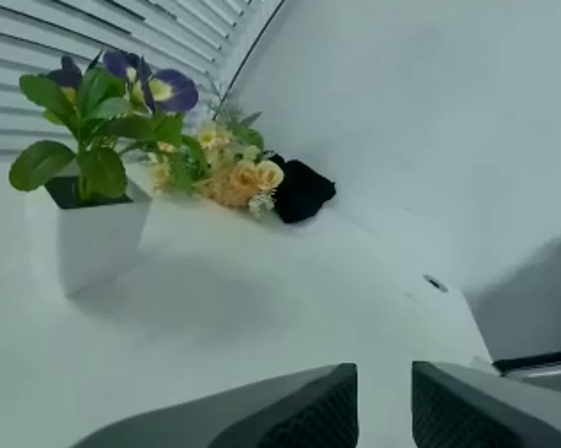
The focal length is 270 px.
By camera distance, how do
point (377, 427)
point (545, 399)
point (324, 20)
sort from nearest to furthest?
point (545, 399), point (377, 427), point (324, 20)

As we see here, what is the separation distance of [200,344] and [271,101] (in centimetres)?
52.5

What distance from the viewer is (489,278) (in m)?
0.540

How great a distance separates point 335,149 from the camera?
69.4 cm

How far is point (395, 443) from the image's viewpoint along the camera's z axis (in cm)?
14.7

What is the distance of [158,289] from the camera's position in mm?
217

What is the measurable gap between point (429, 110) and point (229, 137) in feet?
1.637

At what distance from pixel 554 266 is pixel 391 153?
55.7 cm

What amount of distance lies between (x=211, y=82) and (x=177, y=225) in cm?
30.2

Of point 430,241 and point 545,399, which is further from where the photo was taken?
point 430,241

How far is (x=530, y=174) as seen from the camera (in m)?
0.460

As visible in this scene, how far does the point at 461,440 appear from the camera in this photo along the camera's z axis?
0.055 m

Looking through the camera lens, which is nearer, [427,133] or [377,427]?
[377,427]

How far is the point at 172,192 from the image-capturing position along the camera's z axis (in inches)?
14.97

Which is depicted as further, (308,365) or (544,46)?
(544,46)

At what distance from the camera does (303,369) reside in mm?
197

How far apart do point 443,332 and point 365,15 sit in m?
0.794

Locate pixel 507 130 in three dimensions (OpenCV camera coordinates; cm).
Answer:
(53.7, -25.0, 47.7)

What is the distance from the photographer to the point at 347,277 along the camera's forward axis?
375mm

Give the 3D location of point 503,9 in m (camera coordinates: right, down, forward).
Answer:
(0.526, -0.605, 0.427)

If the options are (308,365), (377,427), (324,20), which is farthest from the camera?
(324,20)

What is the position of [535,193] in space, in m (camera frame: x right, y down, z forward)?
(0.622, -0.085, 0.458)

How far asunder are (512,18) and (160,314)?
93.1cm
